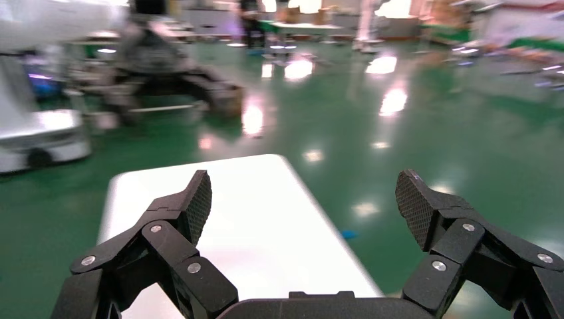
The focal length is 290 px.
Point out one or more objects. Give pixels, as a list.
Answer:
- worktop (253, 220)

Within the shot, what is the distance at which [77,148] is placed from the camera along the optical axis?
212.6cm

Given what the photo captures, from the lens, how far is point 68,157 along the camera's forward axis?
6.906 ft
